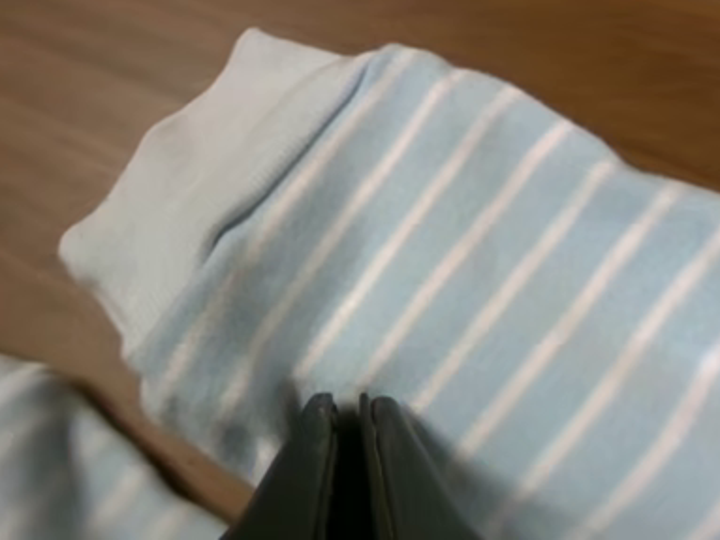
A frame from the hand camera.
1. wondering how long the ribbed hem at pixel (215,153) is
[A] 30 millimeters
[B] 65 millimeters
B
